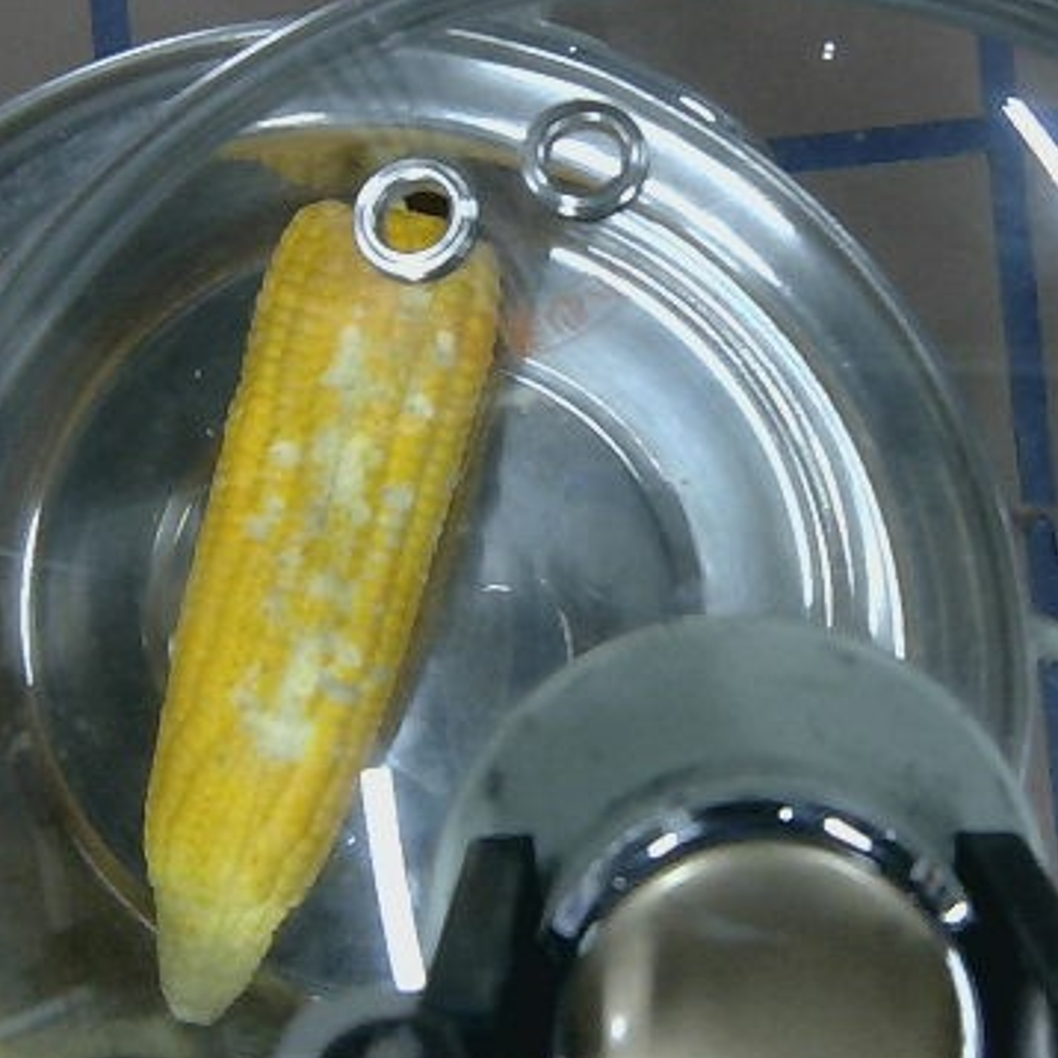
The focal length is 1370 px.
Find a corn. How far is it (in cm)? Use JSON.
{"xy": [362, 370], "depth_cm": 25.3}
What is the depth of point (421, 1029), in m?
0.112
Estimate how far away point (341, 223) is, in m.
0.256
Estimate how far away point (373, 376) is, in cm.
25.4
